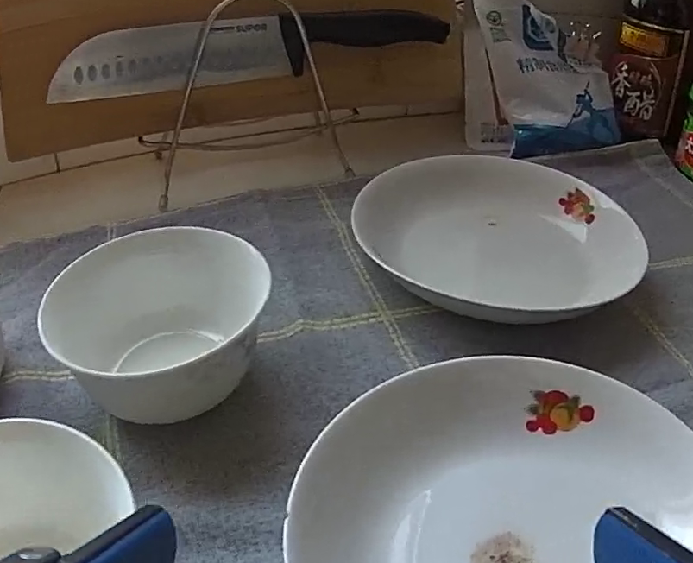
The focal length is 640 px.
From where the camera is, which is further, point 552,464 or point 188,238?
point 188,238

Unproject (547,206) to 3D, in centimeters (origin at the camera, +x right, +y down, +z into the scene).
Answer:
(14.0, -5.5, 43.7)

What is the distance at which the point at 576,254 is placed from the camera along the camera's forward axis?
0.401 m

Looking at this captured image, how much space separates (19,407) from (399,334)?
0.206m

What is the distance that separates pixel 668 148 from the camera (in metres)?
0.565

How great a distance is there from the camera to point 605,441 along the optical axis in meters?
0.265

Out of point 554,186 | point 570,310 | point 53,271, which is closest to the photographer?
point 570,310

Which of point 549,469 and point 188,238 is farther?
point 188,238

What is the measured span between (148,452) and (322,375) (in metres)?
0.094

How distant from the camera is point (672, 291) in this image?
38.2 cm

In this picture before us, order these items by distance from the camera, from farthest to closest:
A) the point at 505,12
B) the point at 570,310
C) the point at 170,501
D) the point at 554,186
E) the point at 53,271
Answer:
the point at 505,12, the point at 554,186, the point at 53,271, the point at 570,310, the point at 170,501

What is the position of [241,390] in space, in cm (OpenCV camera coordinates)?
(-5.2, 5.3, 31.1)

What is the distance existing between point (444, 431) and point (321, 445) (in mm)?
60

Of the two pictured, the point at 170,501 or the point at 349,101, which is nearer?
the point at 170,501

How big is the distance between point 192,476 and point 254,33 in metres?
0.315

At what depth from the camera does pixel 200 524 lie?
0.243m

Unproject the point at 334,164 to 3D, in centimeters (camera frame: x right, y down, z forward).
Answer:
(-1.0, -9.5, 51.5)

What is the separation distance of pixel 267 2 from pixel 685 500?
0.412 m

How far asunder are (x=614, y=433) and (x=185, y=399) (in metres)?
0.190

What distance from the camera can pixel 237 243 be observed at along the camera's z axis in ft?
1.049

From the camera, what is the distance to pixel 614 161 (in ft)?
1.746

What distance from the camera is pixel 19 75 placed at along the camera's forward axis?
406 mm

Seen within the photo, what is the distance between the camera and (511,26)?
0.528 m
